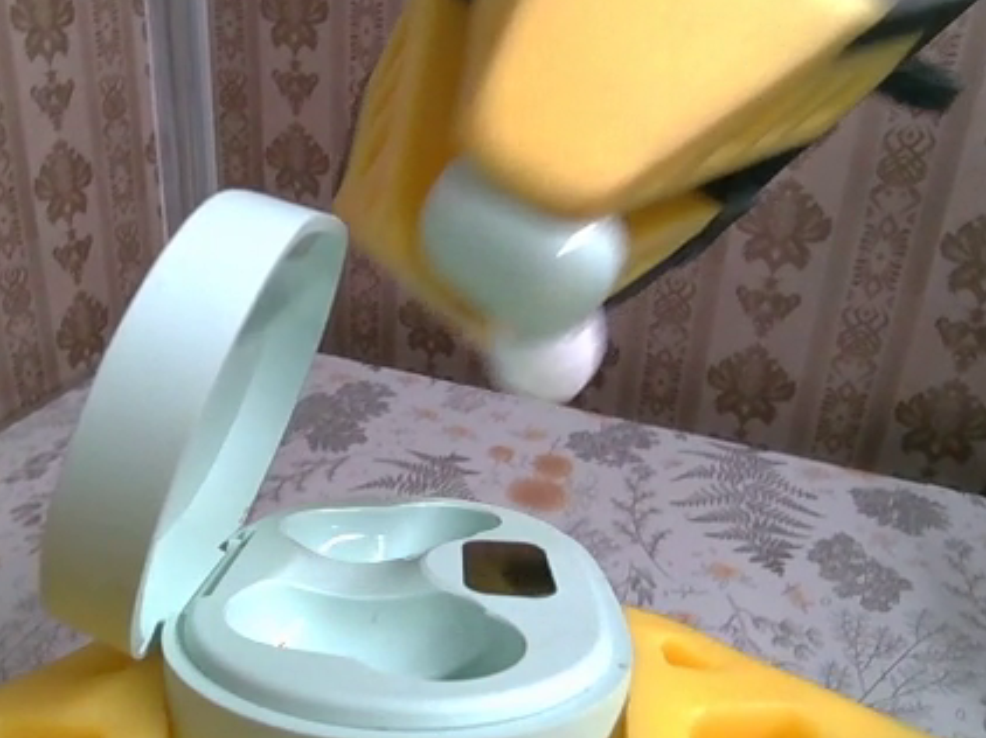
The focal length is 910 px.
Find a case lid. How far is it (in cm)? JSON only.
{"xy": [199, 379], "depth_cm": 6.1}
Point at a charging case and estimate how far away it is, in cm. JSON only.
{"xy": [318, 671], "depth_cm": 6.4}
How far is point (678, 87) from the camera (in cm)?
8.4
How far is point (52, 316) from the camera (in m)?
0.787
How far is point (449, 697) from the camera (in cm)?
6.1
